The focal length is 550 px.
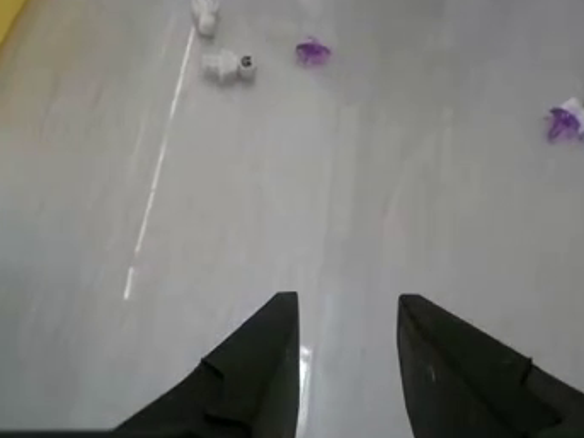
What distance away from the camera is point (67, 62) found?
0.35 meters

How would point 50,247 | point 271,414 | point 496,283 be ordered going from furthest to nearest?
point 496,283 → point 50,247 → point 271,414

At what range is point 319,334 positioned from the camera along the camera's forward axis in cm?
30.8

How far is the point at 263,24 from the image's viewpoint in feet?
1.27

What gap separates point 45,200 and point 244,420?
11.27 inches

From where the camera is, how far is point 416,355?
0.09m

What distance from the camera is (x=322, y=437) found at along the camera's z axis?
0.942ft

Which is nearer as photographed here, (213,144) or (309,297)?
(309,297)

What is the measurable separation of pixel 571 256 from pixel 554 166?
0.220 ft

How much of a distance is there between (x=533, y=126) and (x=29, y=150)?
0.34 m

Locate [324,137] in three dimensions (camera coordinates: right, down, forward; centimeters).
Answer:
(2.1, -5.3, 35.9)

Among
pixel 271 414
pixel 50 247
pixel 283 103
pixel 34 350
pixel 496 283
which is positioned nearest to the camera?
pixel 271 414

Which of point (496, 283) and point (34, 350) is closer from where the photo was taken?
point (34, 350)

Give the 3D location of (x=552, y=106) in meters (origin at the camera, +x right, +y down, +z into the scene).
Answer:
(0.193, -0.083, 0.404)

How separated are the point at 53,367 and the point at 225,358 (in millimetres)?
237

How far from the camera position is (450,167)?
0.37m

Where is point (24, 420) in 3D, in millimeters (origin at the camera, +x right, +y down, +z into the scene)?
(-129, 97, 267)

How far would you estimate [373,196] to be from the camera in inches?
13.69

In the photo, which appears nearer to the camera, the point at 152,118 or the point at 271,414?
the point at 271,414

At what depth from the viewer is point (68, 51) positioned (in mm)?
352

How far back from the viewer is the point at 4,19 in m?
0.33

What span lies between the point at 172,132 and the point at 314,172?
0.09 meters

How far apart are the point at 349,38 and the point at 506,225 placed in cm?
17.0
